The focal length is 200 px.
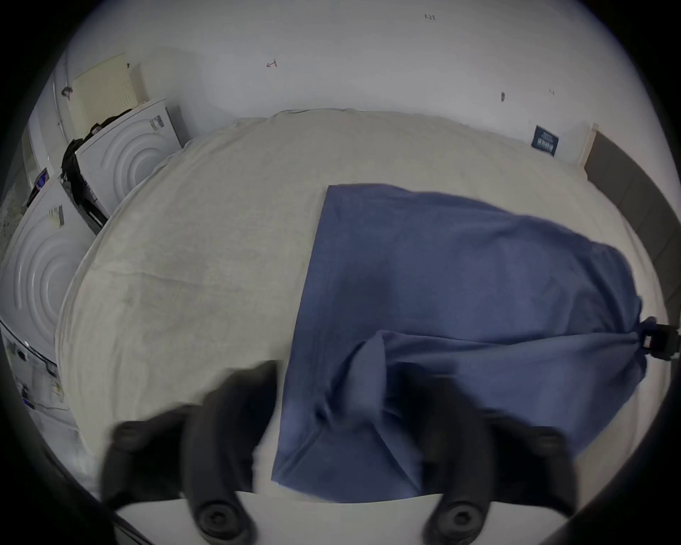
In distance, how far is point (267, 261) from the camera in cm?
18.3

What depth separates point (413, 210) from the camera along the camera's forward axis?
0.209m

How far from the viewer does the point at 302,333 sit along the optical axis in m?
0.143

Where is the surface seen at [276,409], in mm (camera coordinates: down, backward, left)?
(92, -113, 44)

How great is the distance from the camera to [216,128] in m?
0.761

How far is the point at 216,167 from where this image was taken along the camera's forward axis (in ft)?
1.129

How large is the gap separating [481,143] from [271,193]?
55.0cm

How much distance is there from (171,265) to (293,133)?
0.420 meters

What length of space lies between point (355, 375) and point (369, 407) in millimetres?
23

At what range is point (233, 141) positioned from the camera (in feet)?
1.514

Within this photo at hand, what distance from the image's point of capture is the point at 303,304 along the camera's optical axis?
0.156m

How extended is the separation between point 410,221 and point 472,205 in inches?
4.06

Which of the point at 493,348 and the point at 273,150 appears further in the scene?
the point at 273,150

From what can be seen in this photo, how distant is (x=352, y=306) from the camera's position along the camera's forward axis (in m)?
0.153

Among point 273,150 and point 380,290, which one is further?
point 273,150

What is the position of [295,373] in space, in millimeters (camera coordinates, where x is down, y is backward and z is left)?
(70, -127, 32)

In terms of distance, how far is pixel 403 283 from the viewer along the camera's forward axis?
160mm

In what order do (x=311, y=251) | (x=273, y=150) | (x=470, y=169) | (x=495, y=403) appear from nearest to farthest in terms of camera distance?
(x=495, y=403), (x=311, y=251), (x=470, y=169), (x=273, y=150)

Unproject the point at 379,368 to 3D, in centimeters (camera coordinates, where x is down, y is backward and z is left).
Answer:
(6.0, -11.8, -2.4)

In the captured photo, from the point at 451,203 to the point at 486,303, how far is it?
0.135 metres

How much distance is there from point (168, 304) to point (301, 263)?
15.6 centimetres

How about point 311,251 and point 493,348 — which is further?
point 311,251

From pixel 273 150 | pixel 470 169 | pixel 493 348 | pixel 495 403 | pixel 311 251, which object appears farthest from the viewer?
pixel 273 150
